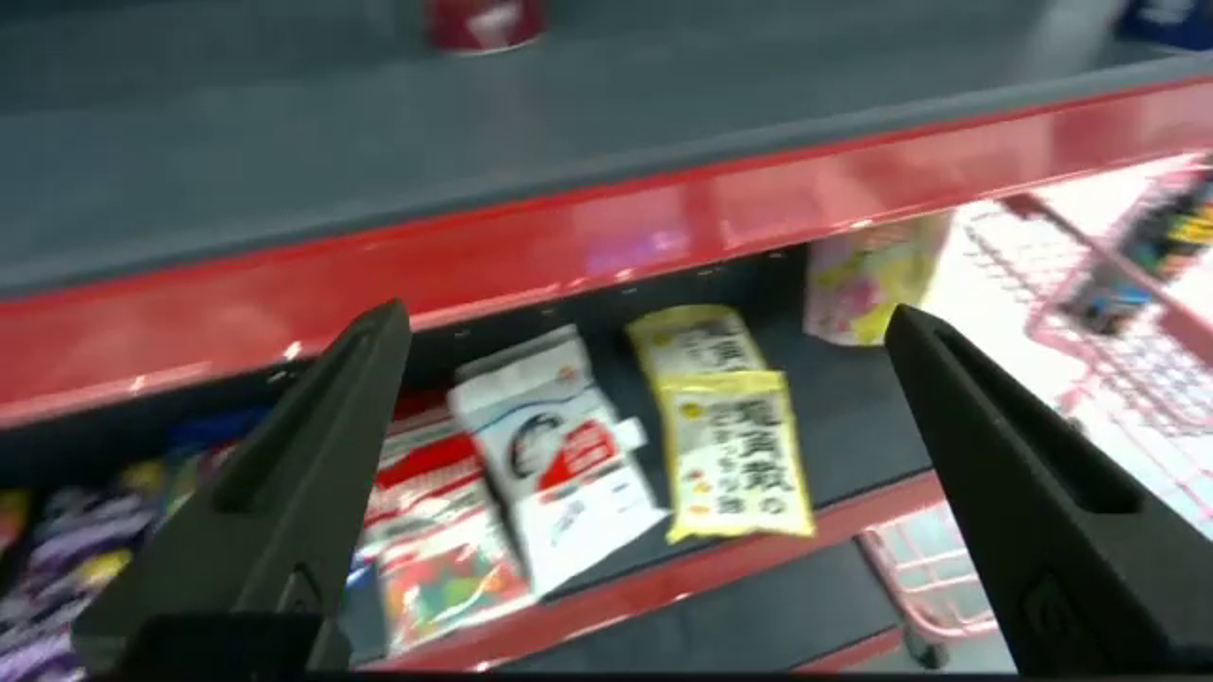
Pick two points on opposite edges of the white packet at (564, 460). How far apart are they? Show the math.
True span: about 20.9 cm
Edge pixels: (519, 360), (607, 553)
Span in the image = sqrt((607 - 519)^2 + (553 - 360)^2) = 212 px
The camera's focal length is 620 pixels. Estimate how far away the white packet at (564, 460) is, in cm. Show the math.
Depth = focal length * true span / span in the image = 620 * 20.9 / 212 = 61.1 cm
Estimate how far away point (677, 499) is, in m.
0.583
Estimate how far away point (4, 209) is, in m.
0.237
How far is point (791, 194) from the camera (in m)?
0.270
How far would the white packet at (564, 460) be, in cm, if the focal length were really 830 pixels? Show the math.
Depth = focal length * true span / span in the image = 830 * 20.9 / 212 = 81.8 cm
